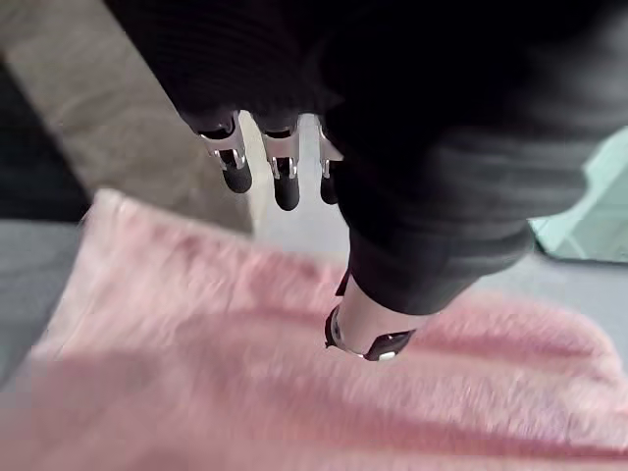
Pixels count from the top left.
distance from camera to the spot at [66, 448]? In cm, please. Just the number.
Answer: 15.0
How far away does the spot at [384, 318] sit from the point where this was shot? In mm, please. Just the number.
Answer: 91
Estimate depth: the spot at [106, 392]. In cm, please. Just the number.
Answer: 17.5
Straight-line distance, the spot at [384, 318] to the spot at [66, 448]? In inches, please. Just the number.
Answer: 7.0
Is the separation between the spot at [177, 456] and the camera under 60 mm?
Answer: nope
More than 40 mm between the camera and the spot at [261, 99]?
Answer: yep
